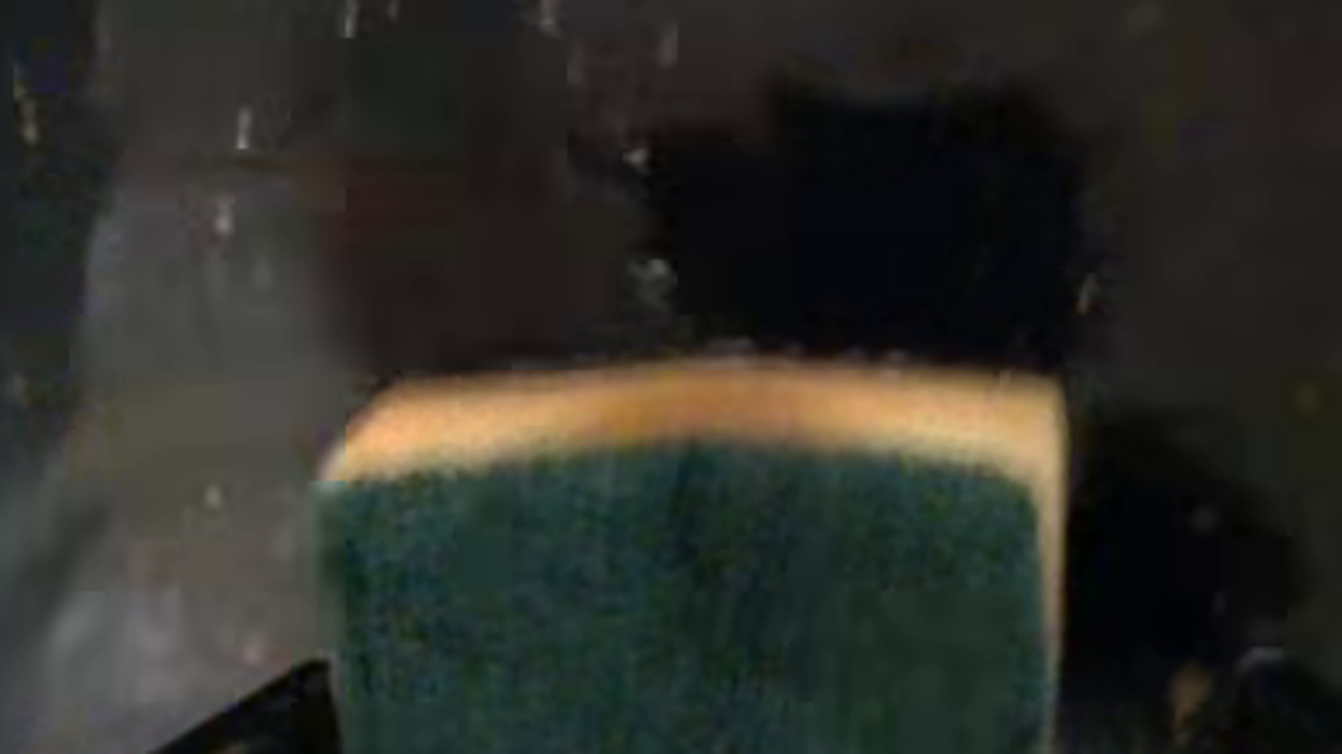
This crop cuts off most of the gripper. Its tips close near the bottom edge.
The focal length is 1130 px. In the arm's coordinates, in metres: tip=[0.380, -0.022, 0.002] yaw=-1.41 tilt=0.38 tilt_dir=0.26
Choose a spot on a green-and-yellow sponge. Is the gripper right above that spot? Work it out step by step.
Green-and-yellow sponge: pixel (686, 641)
Going straight down, the gripper lands at: (787, 729)
Gap right in the image ~ -0.006 m
Gap up in the image ~ 0.013 m
Image right, in the arm's axes = (cos(yaw), sin(yaw)) = (cos(-1.41), sin(-1.41)) = (0.160, -0.987)
Image up, in the arm's axes = (-sin(yaw), cos(yaw)) = (0.987, 0.160)
Move = gap right * image right + gap up * image up = -0.006 * (0.160, -0.987) + 0.013 * (0.987, 0.160) = (0.012, 0.008) m
Goal = tip + move = (0.380, -0.022) + (0.012, 0.008) = (0.392, -0.014) m
Length of the move = sqrt(0.012**2 + 0.008**2) = 0.014 m
Lined up (within 0.02 m)? 0.014 < 0.02, so yes
